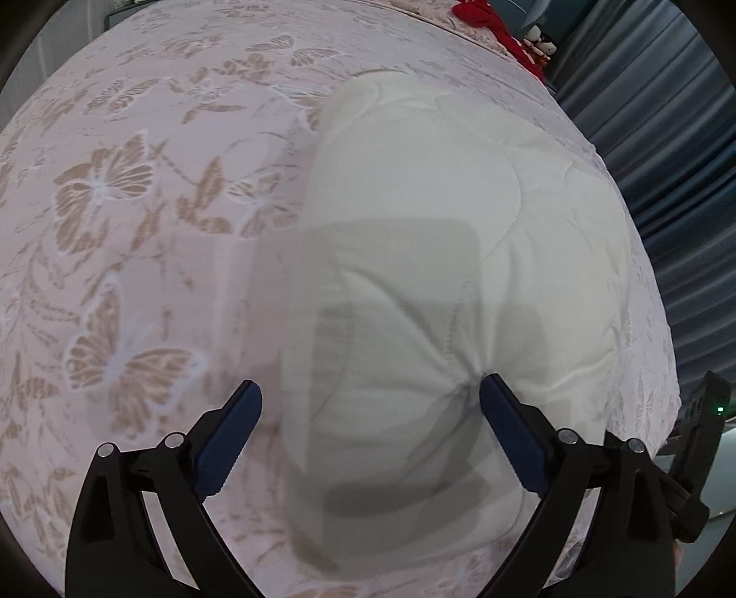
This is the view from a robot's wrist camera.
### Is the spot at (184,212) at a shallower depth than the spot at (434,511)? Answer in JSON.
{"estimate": false}

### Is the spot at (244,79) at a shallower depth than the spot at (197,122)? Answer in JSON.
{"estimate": false}

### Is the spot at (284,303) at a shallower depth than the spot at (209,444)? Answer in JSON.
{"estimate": false}

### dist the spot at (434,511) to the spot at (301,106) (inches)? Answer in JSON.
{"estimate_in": 14.1}

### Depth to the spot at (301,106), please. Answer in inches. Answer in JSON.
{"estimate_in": 9.9}

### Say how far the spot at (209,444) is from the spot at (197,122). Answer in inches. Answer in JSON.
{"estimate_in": 11.4}

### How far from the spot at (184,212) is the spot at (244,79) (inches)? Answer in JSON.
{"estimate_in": 8.7}

